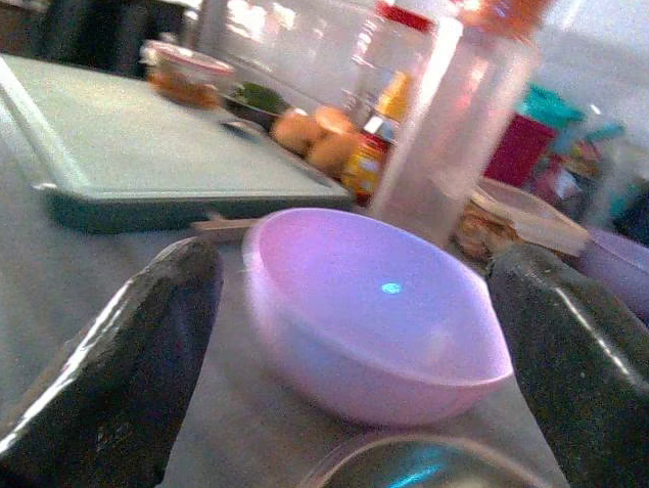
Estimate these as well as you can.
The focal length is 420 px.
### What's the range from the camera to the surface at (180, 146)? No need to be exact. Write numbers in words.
forty centimetres

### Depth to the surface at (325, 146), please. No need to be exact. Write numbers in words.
forty-nine centimetres

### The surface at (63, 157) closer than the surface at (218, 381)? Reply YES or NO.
NO

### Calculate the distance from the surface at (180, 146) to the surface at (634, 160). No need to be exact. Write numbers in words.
fifty-six centimetres

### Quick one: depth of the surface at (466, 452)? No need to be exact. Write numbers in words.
seventeen centimetres

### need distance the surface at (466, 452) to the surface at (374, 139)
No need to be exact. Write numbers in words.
thirty-five centimetres

